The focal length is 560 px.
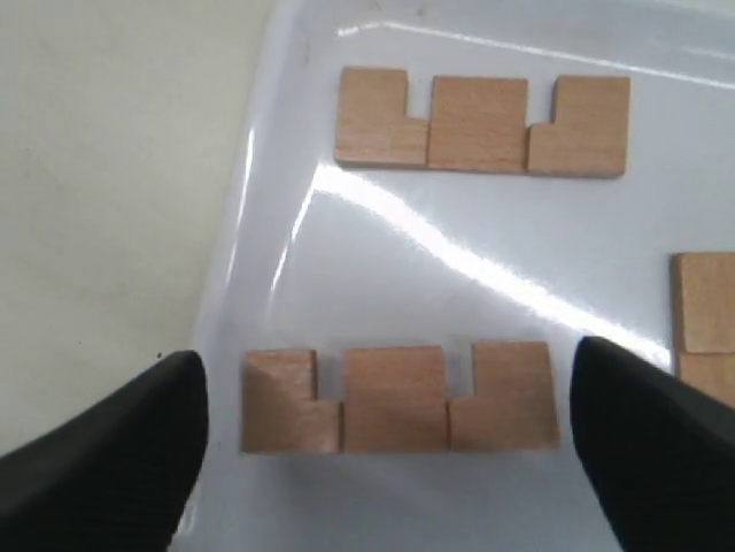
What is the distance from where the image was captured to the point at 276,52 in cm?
15.8

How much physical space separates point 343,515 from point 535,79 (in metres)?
0.128

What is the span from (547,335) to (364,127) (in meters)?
0.074

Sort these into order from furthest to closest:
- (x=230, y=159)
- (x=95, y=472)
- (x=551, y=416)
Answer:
1. (x=230, y=159)
2. (x=551, y=416)
3. (x=95, y=472)

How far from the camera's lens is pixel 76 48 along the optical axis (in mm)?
169

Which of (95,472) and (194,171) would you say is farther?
(194,171)

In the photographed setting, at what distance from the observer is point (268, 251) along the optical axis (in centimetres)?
15.8

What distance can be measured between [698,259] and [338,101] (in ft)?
0.336

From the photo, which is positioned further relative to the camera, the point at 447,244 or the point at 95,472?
the point at 447,244

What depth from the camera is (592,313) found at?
14.9 cm

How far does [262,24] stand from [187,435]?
11.4 centimetres

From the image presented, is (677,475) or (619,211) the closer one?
(677,475)

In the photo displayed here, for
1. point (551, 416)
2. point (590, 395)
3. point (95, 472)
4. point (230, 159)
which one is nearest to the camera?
point (95, 472)

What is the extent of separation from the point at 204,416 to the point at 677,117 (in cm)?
13.8

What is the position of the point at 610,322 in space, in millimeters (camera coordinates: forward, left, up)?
(149, -64, -18)

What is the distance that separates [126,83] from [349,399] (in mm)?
111

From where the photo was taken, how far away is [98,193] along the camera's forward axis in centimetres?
16.5

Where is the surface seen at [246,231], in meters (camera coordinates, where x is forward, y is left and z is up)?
(0.158, 0.033, 0.006)

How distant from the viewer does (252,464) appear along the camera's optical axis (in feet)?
0.510

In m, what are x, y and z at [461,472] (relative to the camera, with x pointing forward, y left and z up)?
(0.150, -0.025, -0.058)

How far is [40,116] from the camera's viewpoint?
0.554 feet

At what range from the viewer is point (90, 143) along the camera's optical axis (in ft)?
0.547

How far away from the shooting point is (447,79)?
155mm
